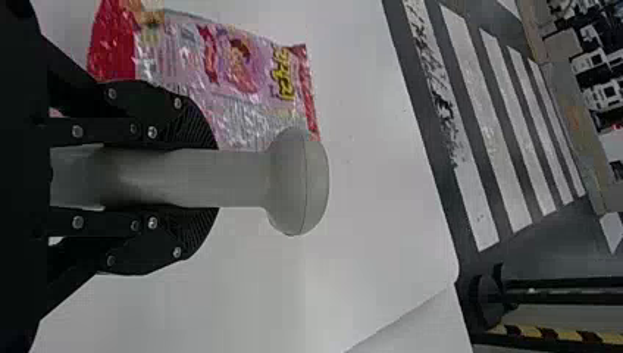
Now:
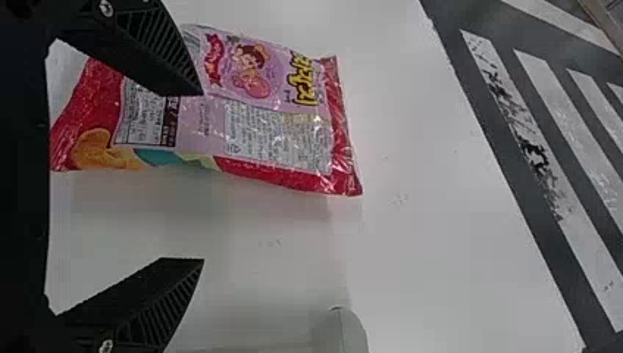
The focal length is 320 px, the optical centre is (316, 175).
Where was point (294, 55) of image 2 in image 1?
[274, 48]
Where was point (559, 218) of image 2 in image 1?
[455, 165]
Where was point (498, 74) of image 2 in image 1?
[424, 28]
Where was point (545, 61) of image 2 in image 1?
[464, 18]
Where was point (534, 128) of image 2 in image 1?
[446, 84]
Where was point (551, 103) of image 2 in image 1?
[463, 62]
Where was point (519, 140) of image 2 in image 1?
[433, 95]
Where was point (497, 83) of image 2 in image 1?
[422, 37]
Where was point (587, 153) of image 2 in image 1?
[483, 110]
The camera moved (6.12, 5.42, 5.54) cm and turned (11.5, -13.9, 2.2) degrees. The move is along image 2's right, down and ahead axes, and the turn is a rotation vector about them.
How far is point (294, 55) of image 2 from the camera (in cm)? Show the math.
Match in image 1: (274, 48)
Lens distortion: small
Without the rotation = (274, 48) rotated by (-11.5, 13.9, -2.2) degrees = (349, 118)
Disparity in y = 118 - 55 = 63 px
Pixels from centre = 118 - 175 = -57 px
Depth = (focal length * move down - pixels from centre * move ahead) / disparity = (320 * 5.42 - (-57) * 5.54) / 63 = (1734.4 - (-315.78)) / 63 = 2050.18 / 63 = 32.5 cm
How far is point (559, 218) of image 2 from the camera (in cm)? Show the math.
Match in image 1: (455, 165)
Lens distortion: small
Without the rotation = (455, 165) rotated by (-11.5, 13.9, -2.2) degrees = (564, 226)
Disparity in y = 226 - 218 = 8 px, too small to triangulate
Depth ~ 194.7 cm
